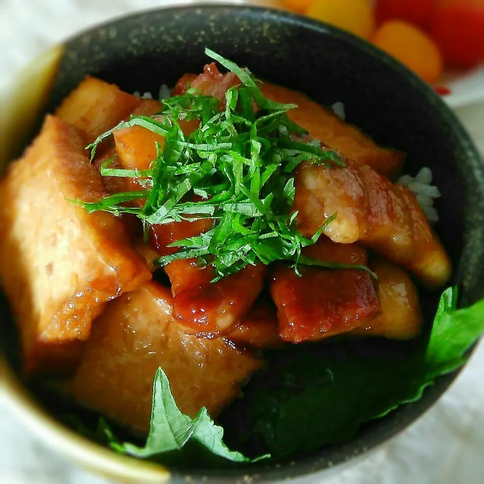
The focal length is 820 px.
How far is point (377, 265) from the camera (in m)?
0.19
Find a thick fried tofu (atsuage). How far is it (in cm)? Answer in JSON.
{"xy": [149, 350], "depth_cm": 18.6}
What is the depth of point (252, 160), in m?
0.17
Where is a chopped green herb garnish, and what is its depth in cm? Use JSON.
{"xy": [223, 176], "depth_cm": 17.8}
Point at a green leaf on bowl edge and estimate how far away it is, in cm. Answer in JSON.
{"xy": [178, 433], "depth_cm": 16.8}
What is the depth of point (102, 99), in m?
0.20
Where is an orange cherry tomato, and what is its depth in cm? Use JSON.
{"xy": [411, 48], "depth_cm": 28.9}
